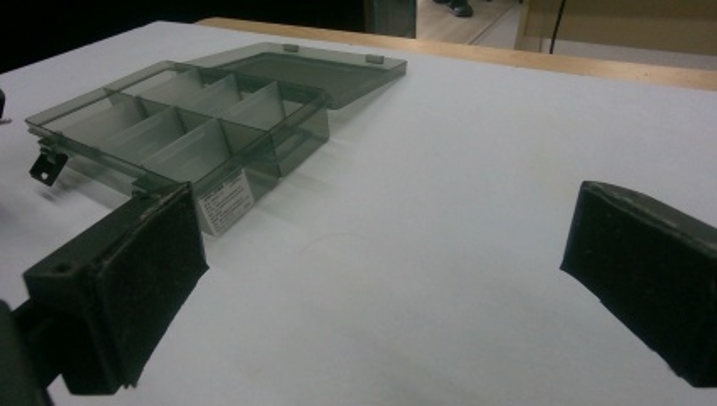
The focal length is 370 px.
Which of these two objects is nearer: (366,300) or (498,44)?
(366,300)

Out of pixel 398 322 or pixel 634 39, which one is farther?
pixel 634 39

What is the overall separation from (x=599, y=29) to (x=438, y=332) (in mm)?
1503

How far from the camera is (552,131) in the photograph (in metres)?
0.28

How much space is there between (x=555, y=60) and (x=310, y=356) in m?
0.43

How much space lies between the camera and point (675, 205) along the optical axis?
0.21m

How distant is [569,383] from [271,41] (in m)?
0.51

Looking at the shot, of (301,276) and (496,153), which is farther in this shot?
(496,153)

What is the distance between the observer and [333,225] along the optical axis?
0.23 m

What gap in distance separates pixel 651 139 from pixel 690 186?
54 millimetres

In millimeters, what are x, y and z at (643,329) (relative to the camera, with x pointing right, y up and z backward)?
(56, -25, -71)

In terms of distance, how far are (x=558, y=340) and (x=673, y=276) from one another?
111 millimetres

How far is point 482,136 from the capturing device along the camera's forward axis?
286mm

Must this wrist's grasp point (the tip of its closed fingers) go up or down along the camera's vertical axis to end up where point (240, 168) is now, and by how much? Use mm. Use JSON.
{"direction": "up", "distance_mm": 27}

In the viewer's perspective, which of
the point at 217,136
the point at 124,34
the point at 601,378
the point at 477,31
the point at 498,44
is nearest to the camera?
the point at 601,378

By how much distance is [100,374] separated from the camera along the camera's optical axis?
6.0 cm

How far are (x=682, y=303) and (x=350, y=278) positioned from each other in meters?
0.15

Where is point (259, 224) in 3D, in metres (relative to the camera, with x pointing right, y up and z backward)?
(-0.063, -0.014, -0.235)

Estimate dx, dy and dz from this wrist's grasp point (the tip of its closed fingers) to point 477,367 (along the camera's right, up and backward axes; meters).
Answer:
(0.042, -0.063, -0.042)

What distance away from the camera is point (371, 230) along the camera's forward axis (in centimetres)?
22.2

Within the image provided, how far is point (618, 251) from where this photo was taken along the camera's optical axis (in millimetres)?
75

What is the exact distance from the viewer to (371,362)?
0.528 ft

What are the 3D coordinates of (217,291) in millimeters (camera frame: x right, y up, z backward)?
(-76, -48, -197)

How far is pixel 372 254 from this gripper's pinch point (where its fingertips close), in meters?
0.10

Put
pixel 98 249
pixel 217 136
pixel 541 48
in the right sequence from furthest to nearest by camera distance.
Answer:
pixel 541 48 → pixel 217 136 → pixel 98 249

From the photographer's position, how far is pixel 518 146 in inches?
10.69

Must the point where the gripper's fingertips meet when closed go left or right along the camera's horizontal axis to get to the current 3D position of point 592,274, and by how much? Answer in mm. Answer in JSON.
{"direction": "right", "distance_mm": 44}
